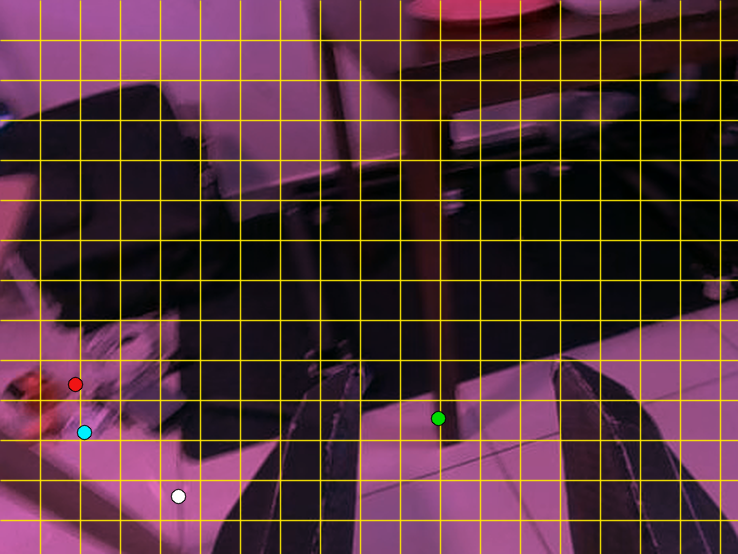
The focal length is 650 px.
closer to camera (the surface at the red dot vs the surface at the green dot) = the surface at the green dot
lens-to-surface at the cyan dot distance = 1.178m
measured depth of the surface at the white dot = 1.038m
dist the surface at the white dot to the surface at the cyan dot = 0.258m
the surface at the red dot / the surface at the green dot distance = 0.733m
